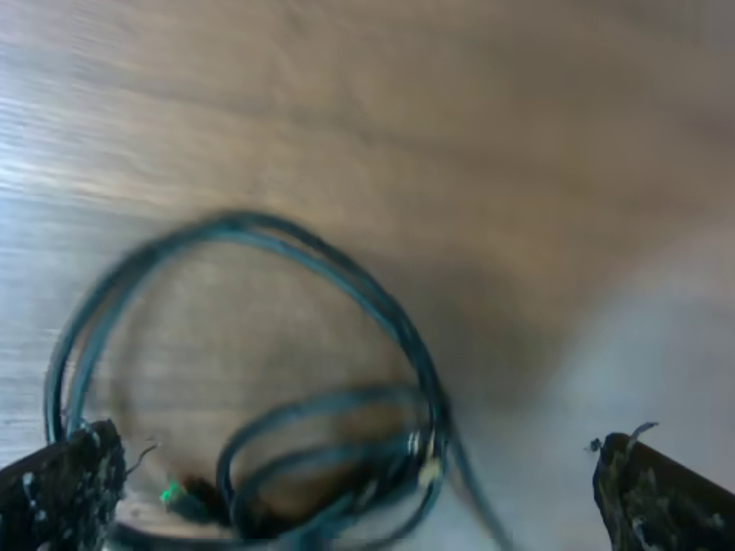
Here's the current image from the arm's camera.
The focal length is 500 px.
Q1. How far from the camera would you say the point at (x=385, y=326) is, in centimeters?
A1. About 24.6 centimeters

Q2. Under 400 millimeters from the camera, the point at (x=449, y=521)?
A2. Yes

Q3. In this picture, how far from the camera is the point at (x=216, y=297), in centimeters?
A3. About 22.0 centimeters

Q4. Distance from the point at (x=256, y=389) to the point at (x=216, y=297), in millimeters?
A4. About 46 millimeters

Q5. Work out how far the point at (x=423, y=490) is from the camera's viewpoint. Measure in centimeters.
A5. About 25.9 centimeters

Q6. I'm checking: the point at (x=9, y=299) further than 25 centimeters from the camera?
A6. No

